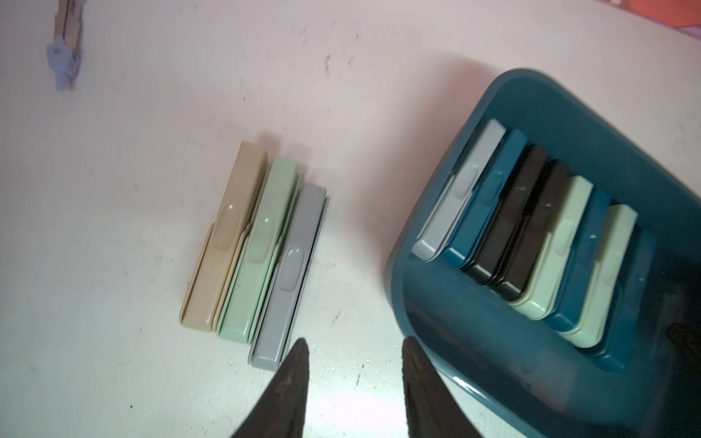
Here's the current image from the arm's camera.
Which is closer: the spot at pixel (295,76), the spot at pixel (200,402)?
the spot at pixel (200,402)
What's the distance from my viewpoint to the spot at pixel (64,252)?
approx. 19.4 centimetres
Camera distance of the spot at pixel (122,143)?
approx. 21.3 centimetres
